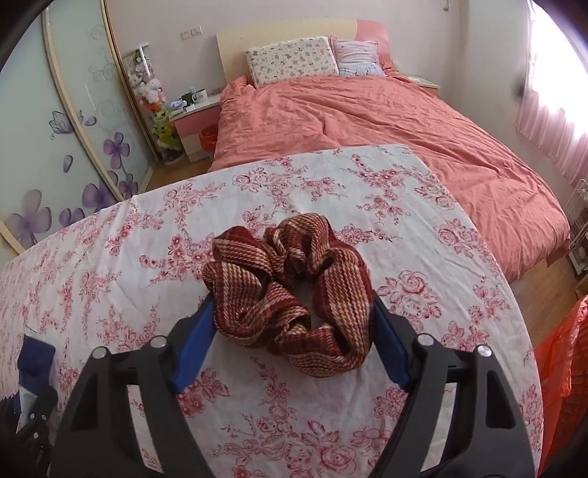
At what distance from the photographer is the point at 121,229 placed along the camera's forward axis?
188 mm

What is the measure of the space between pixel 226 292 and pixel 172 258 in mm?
81

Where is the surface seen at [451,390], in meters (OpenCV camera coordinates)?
(0.088, 0.083, 0.080)

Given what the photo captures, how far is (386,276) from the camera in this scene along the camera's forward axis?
0.430 ft

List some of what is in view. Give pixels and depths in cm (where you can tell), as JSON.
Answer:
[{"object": "bed", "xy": [368, 121], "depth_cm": 86.1}, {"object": "red-and-tan plaid scrunchie", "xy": [294, 291]}, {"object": "orange plastic bag", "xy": [562, 368]}]

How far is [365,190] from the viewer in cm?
18.1

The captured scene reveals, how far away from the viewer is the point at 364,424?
0.264 ft

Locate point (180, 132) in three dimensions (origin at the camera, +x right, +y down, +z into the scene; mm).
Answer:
(-890, -851, 1488)

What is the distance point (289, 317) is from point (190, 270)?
0.091m

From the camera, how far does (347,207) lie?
0.559 ft

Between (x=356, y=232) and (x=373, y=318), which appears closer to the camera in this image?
(x=373, y=318)

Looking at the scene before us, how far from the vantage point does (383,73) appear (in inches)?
55.67

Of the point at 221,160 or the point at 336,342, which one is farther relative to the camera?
the point at 221,160

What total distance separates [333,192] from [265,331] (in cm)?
12.7

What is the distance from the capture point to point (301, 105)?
1.034 metres

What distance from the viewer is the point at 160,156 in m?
1.878

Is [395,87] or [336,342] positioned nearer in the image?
[336,342]

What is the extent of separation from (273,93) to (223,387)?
150.9cm
